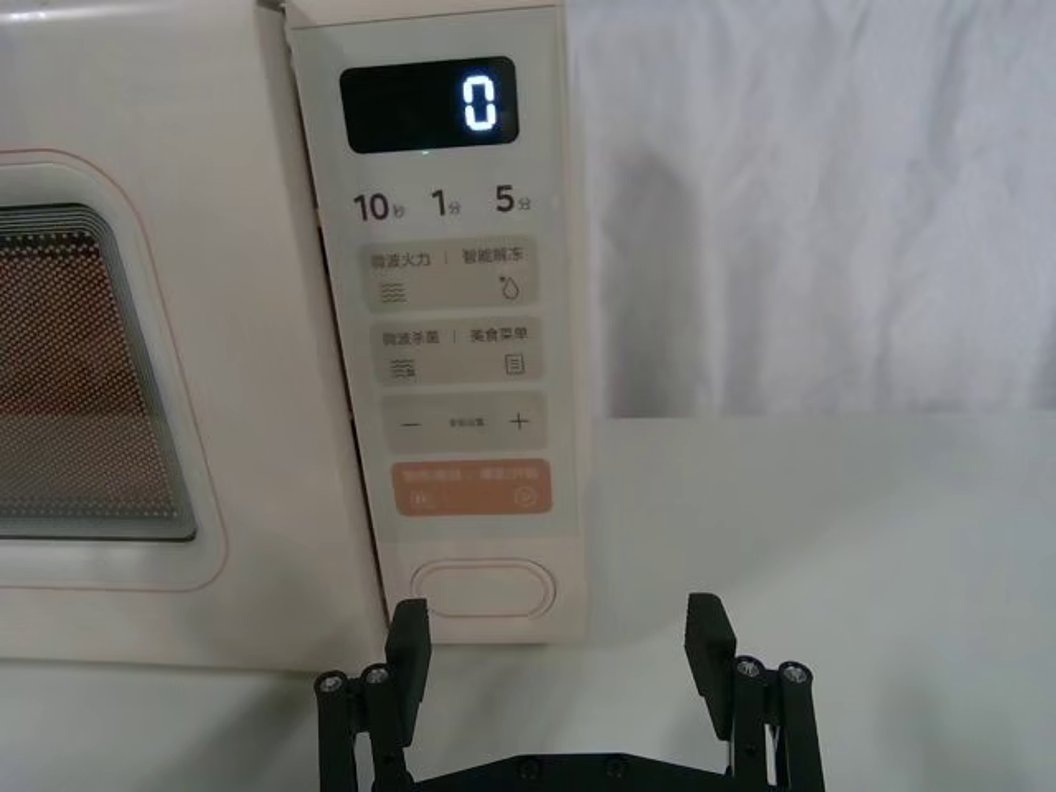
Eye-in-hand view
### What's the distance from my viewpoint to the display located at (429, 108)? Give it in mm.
Approx. 193 mm

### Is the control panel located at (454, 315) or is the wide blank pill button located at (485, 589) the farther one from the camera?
The wide blank pill button

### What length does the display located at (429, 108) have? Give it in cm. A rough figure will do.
Approx. 5 cm

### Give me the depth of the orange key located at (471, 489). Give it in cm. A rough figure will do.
Approx. 24 cm

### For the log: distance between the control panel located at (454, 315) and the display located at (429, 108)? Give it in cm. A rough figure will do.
Approx. 6 cm

